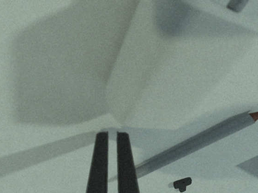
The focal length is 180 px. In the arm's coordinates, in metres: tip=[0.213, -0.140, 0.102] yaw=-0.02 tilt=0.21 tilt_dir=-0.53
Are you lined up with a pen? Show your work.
Pen: at (200, 143)
Going straight down, the gripper lands at: (111, 129)
Offset right in the image ≈ 0.062 m
Offset up in the image ≈ -0.024 m
Image right, in the arm's axes = (cos(yaw), sin(yaw)) = (cos(-0.02), sin(-0.02)) = (1.000, -0.020)
Image up, in the arm's axes = (-sin(yaw), cos(yaw)) = (0.020, 1.000)
Move = offset right × image right + offset up × image up = 0.062 × (1.000, -0.020) + (-0.024) × (0.020, 1.000) = (0.062, -0.025) m
New position = tip + move = (0.213, -0.140) + (0.062, -0.025) = (0.275, -0.165) m
Length of the move = √(0.062² + (-0.025)²) = 0.067 m
Lined up (within 0.02 m)? 0.067 ≥ 0.02, so no
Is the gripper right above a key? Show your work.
Key: at (182, 183)
Going straight down, the gripper lands at: (111, 129)
Offset right in the image ≈ 0.077 m
Offset up in the image ≈ -0.115 m
Image right, in the arm's axes = (cos(yaw), sin(yaw)) = (cos(-0.02), sin(-0.02)) = (1.000, -0.020)
Image up, in the arm's axes = (-sin(yaw), cos(yaw)) = (0.020, 1.000)
Move = offset right × image right + offset up × image up = 0.077 × (1.000, -0.020) + (-0.115) × (0.020, 1.000) = (0.075, -0.117) m
New position = tip + move = (0.213, -0.140) + (0.075, -0.117) = (0.288, -0.257) m
Length of the move = √(0.075² + (-0.117)²) = 0.139 m
Lined up (within 0.02 m)? 0.139 ≥ 0.02, so no
